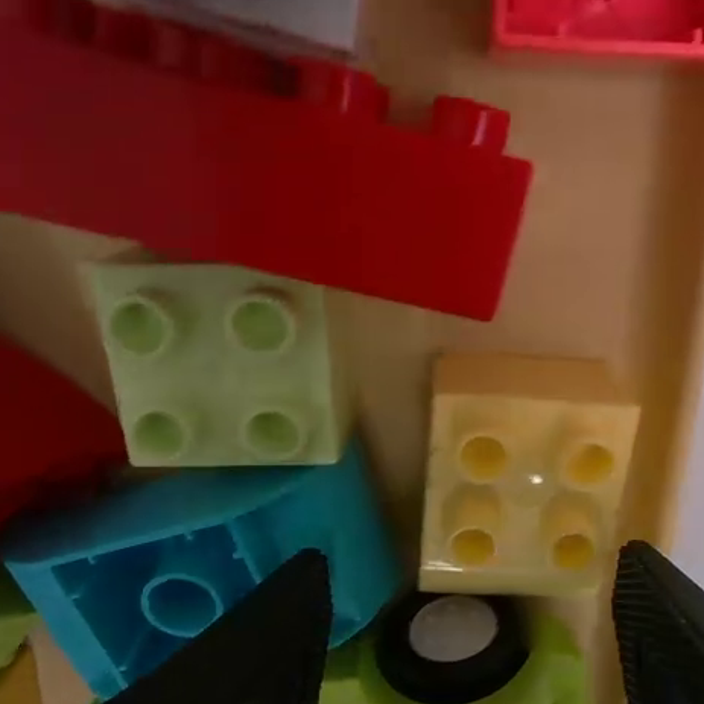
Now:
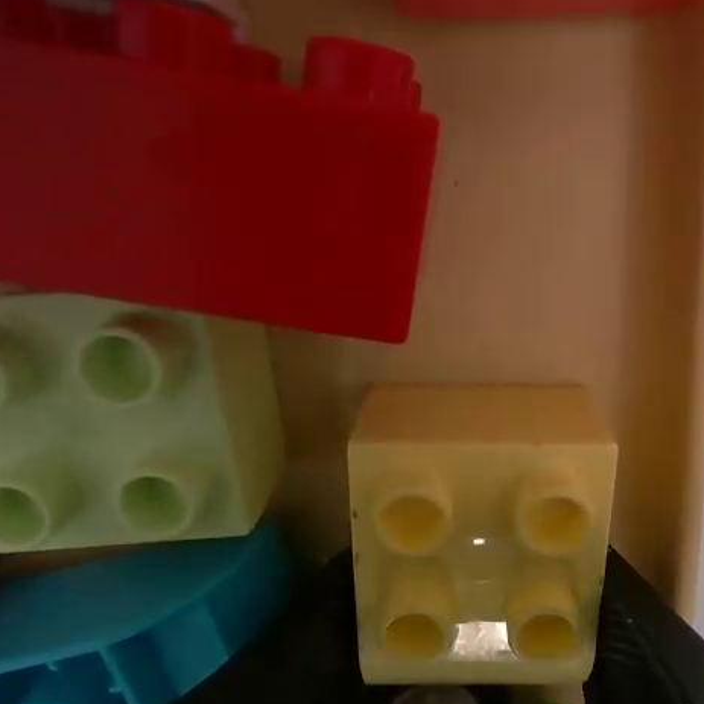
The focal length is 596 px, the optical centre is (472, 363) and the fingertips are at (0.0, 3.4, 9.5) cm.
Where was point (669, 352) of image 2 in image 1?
[672, 341]
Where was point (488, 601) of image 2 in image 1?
[527, 524]
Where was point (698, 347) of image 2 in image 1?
[696, 339]
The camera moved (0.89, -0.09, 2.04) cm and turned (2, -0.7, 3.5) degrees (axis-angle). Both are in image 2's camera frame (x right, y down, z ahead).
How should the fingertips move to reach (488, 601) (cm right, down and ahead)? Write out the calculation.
Match in image 1: (527, 524)
Lens distortion: small
Without the rotation = (527, 524) rotated by (-2, 0.7, -3.5) degrees = (545, 543)
Parallax in y = 543 - 601 = -58 px
Pixels from centre = 543 - 363 = 180 px
Depth = (focal length × move down - pixels from centre × move ahead) / parallax = (596 × (-0.09) - 180 × 2.04) / (-58) = (-53.64 - 367.2) / (-58) = -420.84 / (-58) = 7.3 cm
Right of the camera = (x - centre x) × depth / focal length = (488 - 472) × 7.3 / 596 = 0.2 cm
Down from the camera = (y - centre y) × depth / focal length = (601 - 363) × 7.3 / 596 = 2.9 cm
From the fingertips = (right, down, depth) - fingertips = (0.2, 2.9, 7.3) - (0.0, 3.4, 9.5) = (0.2, -0.5, -2.2) cm
Is that point where the fingertips would close? maybe
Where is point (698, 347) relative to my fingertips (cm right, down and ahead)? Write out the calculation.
Match in image 1: (696, 339)
Lens distortion: small
Without the rotation = (696, 339) rotated by (-2, 0.7, -3.5) degrees = (703, 346)
Parallax in x = 703 - 698 = 5 px, too small to triangulate
Depth ≈ 8.5 cm
Right of the camera = (x - centre x) × depth / focal length = (698 - 472) × 8.5 / 596 = 3.2 cm
Down from the camera = (y - centre y) × depth / focal length = (347 - 363) × 8.5 / 596 = -0.2 cm
From the fingertips = (right, down, depth) - fingertips = (3.2, -0.2, 8.5) - (0.0, 3.4, 9.5) = (3.2, -3.6, -1.0) cm
Is that point where the fingertips would close? no
